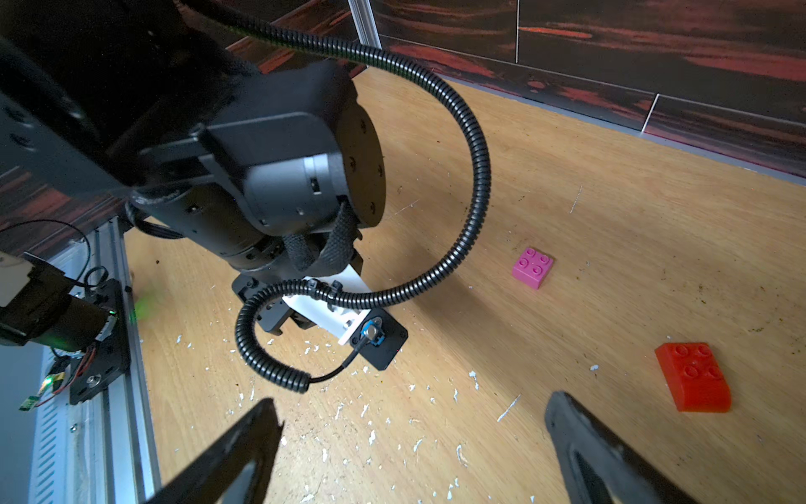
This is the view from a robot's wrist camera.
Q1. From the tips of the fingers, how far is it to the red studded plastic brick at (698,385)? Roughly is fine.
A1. About 27 cm.

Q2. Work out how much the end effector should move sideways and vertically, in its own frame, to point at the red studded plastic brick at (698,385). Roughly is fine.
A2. Right 23 cm, down 10 cm.

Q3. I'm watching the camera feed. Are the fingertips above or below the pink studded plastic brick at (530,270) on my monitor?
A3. Below.

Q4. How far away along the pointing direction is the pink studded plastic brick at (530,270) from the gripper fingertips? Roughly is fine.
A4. About 21 cm.

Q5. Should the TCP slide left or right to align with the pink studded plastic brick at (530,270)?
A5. Right.

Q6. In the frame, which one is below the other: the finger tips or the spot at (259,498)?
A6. The spot at (259,498).

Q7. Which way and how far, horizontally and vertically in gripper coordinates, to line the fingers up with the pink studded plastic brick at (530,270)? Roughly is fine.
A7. Right 13 cm, down 7 cm.

